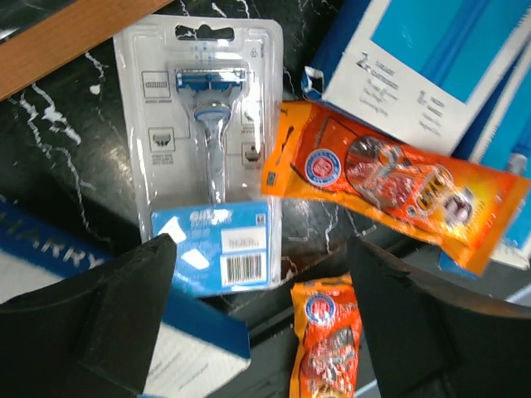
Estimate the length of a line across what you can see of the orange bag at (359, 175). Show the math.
Actual size ≈ 16.7 cm
Opposite edges: (276, 146), (504, 227)
Size in the image = √((504 - 276)² + (227 - 146)²) = 242 px
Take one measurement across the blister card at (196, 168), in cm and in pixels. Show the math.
Actual size ≈ 18.5 cm
Opposite edges: (196, 294), (198, 17)
Size in the image = √((198 - 196)² + (294 - 17)²) = 277 px
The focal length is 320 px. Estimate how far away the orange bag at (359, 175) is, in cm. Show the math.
Distance from the camera = focal length · actual size / size in the image = 320 · 16.7 / 242 = 22.1 cm
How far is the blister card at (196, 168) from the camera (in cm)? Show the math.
Distance from the camera = focal length · actual size / size in the image = 320 · 18.5 / 277 = 21.4 cm
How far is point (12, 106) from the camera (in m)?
0.192
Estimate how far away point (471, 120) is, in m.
0.233
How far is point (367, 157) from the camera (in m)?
0.215
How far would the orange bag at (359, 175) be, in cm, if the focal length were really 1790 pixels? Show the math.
Distance from the camera = focal length · actual size / size in the image = 1790 · 16.7 / 242 = 123.5 cm
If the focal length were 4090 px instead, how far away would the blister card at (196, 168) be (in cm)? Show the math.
Distance from the camera = focal length · actual size / size in the image = 4090 · 18.5 / 277 = 273.2 cm
